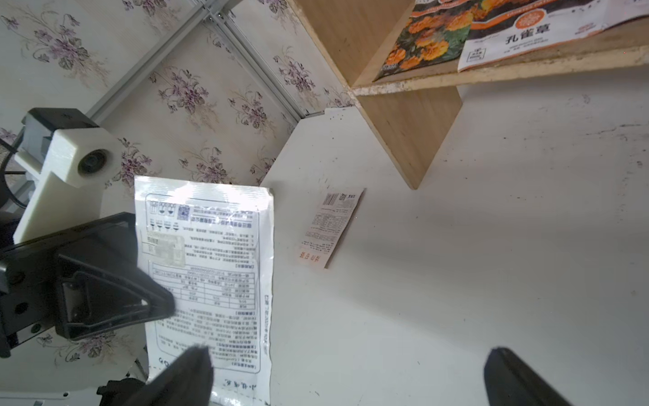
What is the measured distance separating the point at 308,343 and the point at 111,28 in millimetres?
765

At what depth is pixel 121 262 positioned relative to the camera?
0.743 feet

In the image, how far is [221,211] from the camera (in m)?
0.20

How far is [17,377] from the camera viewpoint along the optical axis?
2.115 ft

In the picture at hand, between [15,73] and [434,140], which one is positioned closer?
[434,140]

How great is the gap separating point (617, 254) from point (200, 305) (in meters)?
0.40

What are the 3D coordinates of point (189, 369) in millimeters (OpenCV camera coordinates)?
(-37, 43, 88)

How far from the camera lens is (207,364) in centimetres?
9.5

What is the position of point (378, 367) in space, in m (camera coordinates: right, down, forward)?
(0.071, 0.196, 0.398)

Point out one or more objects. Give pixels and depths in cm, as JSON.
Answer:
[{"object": "held bag", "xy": [214, 277], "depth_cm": 20.7}, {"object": "small printed packet", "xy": [330, 228], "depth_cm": 60.4}]

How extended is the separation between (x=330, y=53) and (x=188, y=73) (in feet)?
1.96

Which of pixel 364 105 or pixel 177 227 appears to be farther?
pixel 364 105

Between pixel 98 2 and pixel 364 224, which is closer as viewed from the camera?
pixel 364 224

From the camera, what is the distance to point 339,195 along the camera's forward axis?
644mm

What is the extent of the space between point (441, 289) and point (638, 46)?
300 millimetres

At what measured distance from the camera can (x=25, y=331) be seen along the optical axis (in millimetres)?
222

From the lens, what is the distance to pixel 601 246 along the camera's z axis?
0.32 metres

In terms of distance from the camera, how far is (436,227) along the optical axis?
45.9 centimetres
